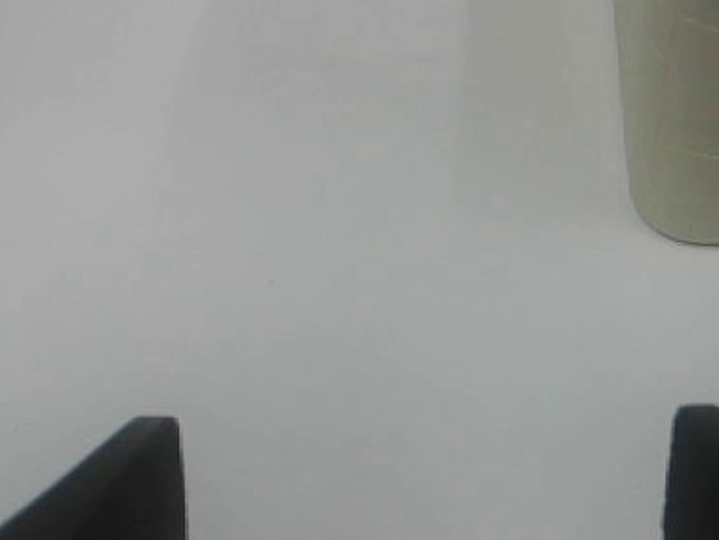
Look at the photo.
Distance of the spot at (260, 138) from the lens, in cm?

About 51 cm

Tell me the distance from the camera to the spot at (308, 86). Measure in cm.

About 53 cm

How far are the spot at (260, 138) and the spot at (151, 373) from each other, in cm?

About 15 cm

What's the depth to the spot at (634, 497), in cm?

About 37 cm

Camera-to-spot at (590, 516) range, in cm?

About 37 cm

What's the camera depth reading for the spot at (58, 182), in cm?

About 50 cm

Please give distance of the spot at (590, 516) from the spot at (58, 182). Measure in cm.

About 31 cm

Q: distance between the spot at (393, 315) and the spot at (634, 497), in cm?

About 13 cm

